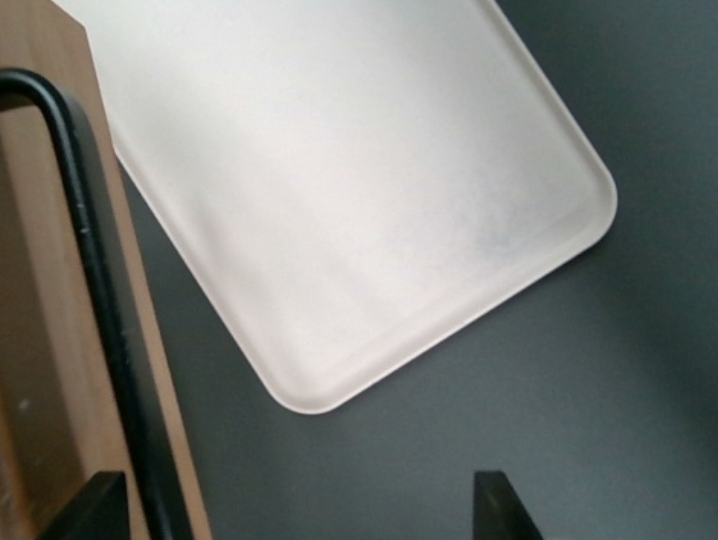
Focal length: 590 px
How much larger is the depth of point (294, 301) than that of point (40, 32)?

20 centimetres

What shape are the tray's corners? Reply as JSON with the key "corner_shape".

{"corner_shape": "rounded"}

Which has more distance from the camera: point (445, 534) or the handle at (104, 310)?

Point (445, 534)

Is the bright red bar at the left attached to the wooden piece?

The bar is black, not red.

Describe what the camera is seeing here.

A pale tray lies on a dark grey surface, with a wooden item with a black bar on it at the left and two dark gripper tips at the bottom edge.

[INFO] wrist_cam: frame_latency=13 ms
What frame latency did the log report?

13 ms

